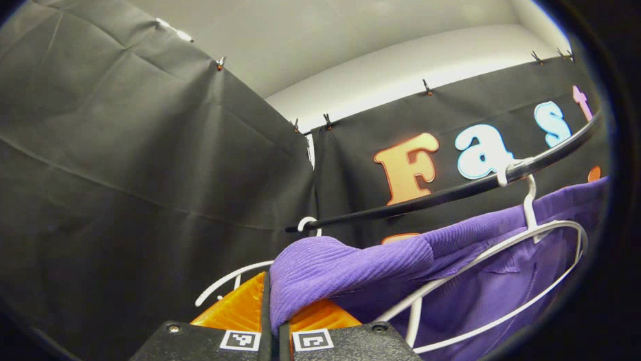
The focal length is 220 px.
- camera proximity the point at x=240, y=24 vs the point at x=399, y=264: the point at x=399, y=264
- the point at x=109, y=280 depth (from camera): 210 mm
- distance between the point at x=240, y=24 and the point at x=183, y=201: 1759 mm
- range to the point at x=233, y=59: 1660 mm
